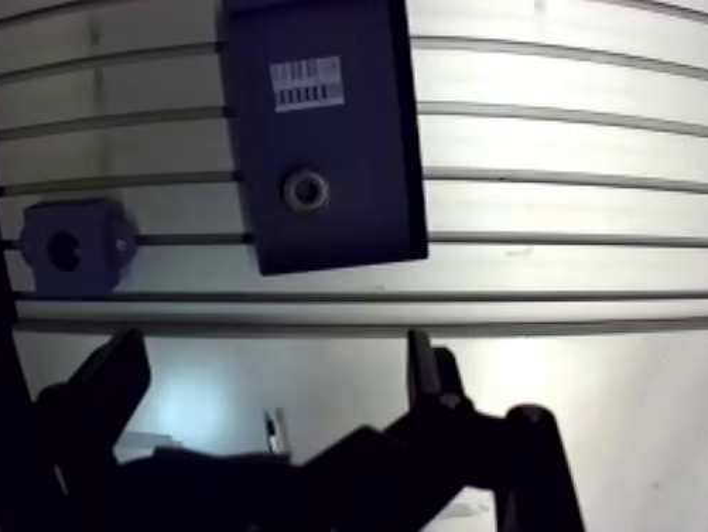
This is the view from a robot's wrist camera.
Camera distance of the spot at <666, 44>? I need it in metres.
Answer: In this image, the depth of the spot at <666, 44> is roughly 0.362 m.
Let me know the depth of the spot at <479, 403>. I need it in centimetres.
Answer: The depth of the spot at <479, 403> is 45.8 cm.
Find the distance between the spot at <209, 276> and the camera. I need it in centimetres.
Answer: The z-distance from the camera to the spot at <209, 276> is 43.3 cm.
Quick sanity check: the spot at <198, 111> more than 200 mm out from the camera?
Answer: Yes
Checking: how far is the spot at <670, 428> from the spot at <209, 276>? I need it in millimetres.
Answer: distance from the spot at <670, 428> to the spot at <209, 276> is roughly 466 mm
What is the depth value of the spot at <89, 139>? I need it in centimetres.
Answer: The depth of the spot at <89, 139> is 39.8 cm.
